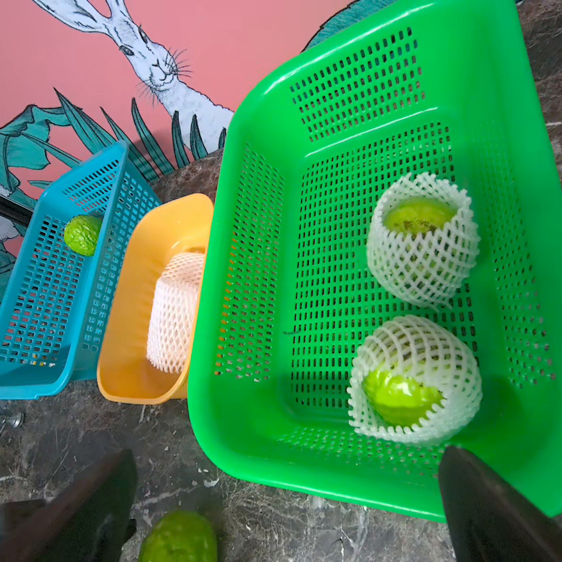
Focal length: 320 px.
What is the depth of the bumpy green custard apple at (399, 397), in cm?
19.2
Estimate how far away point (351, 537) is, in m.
0.258
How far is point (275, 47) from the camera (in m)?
0.419
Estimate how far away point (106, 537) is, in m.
0.083
